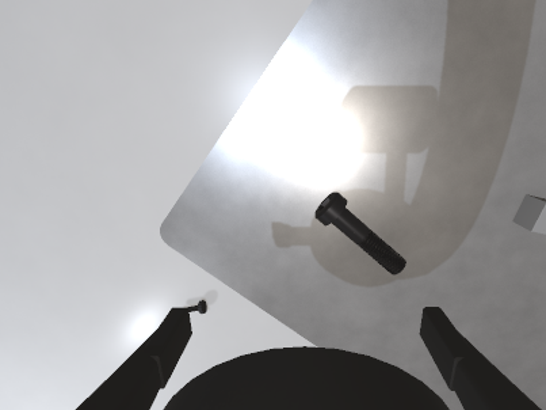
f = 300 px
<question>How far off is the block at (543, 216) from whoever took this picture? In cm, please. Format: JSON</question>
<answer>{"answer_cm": 24.0}</answer>
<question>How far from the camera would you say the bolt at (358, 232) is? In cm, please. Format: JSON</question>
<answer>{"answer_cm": 26.7}</answer>
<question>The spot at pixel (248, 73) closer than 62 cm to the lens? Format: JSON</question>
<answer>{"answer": true}</answer>
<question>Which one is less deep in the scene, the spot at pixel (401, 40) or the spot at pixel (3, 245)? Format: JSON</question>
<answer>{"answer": "spot at pixel (401, 40)"}</answer>
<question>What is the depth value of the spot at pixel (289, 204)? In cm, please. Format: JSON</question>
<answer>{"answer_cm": 29.3}</answer>
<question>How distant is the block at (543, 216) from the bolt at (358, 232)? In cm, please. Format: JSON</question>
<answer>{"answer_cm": 15.7}</answer>
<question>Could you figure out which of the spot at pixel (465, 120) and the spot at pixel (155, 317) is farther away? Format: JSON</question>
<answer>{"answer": "spot at pixel (155, 317)"}</answer>
